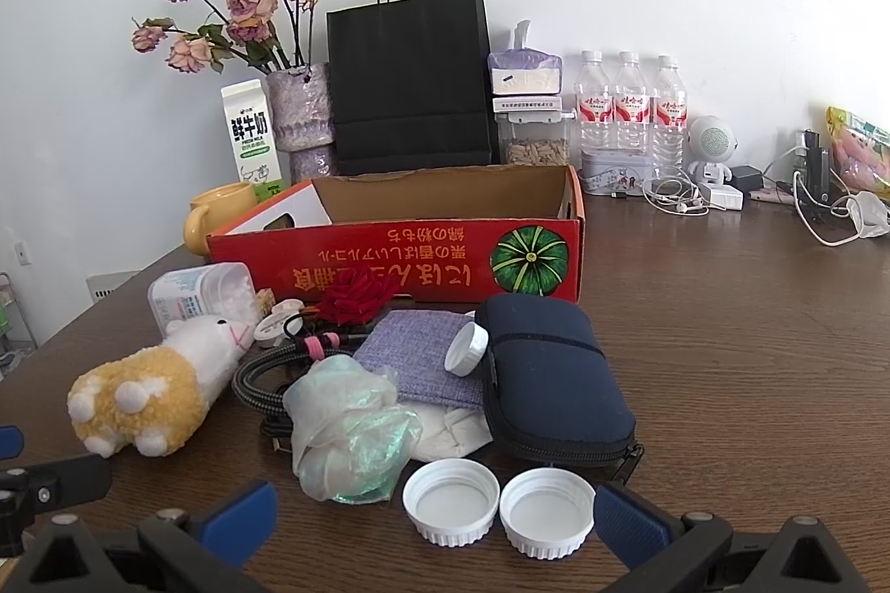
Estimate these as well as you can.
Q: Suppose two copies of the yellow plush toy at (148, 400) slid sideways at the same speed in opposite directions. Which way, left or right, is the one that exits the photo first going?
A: left
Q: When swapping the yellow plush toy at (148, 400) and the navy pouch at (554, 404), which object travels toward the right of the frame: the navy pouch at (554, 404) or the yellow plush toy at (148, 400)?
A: the yellow plush toy
